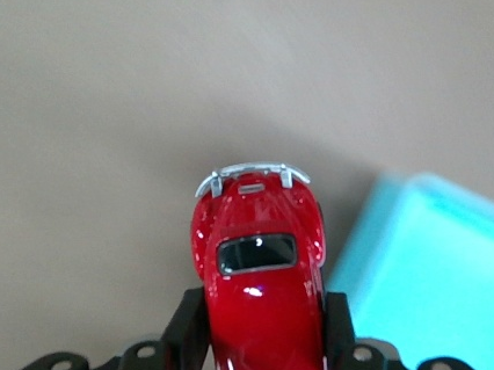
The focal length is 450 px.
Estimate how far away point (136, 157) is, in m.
0.333
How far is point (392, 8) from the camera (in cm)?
32.7
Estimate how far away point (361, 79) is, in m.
0.332
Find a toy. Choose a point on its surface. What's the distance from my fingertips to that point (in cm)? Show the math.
Where the fingertips would meet: at (269, 318), depth: about 16.4 cm
Toy: at (258, 227), depth: about 14.5 cm
Ahead = object depth - fingertip depth = 14.5 - 16.4 = -1.9 cm
Right of the fingertips: about -0.2 cm
Down from the fingertips: about -3.6 cm
Distance = sqrt(ahead^2 + right^2 + down^2) = sqrt((-1.9)^2 + (-0.2)^2 + (-3.6)^2) = 4.1 cm
